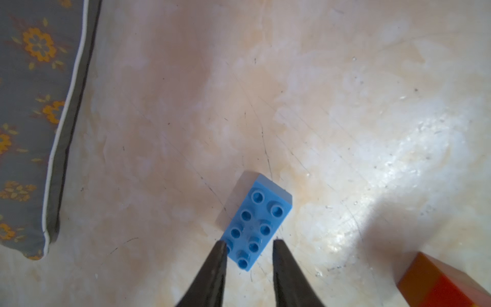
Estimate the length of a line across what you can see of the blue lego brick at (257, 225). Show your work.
Physical size: about 3.0 cm
Edges: (237, 211), (273, 236)
Size in the image = sqrt((273 - 237)^2 + (236 - 211)^2) = 44 px
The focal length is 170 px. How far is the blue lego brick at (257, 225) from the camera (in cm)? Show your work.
Depth = focal length * physical size / size in the image = 170 * 3.0 / 44 = 11.6 cm
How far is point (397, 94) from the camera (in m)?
0.11
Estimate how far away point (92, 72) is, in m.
0.17
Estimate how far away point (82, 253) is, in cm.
20.5
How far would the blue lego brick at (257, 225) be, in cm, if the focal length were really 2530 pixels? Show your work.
Depth = focal length * physical size / size in the image = 2530 * 3.0 / 44 = 172.5 cm
